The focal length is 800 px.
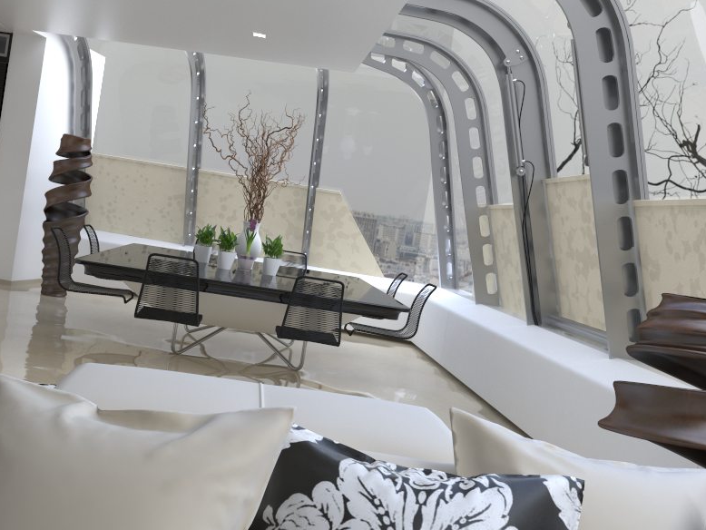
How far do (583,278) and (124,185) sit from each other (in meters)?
6.53

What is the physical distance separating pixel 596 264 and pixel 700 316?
3.07 m

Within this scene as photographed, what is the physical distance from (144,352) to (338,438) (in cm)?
521

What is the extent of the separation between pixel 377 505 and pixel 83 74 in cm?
983

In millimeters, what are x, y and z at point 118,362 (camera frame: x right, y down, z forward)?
(-1780, 740, 6081)

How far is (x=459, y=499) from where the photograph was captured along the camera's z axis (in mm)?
1316

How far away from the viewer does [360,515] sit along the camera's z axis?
1.28 meters

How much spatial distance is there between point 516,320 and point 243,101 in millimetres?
4760

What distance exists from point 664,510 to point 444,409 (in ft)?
16.0

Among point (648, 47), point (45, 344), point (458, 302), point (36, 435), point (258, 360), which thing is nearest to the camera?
point (36, 435)

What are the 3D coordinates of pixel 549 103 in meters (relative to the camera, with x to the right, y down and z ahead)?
(1.55, -1.27, 6.38)

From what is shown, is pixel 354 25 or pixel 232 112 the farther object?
pixel 232 112

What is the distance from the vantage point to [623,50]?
5013 mm

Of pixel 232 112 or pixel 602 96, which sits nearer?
pixel 602 96

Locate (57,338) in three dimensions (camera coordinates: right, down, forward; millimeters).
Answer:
(-2439, 611, 6608)

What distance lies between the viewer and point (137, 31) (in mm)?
8020

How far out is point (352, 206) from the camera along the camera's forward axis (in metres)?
10.1

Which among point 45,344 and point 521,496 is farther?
point 45,344

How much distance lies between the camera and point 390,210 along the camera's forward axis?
10.1 meters

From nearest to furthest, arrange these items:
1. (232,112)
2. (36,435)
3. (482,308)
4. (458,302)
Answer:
1. (36,435)
2. (482,308)
3. (458,302)
4. (232,112)

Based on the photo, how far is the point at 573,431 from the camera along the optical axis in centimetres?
494

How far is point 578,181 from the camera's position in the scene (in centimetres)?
587

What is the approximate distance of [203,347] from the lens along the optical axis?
24.1ft
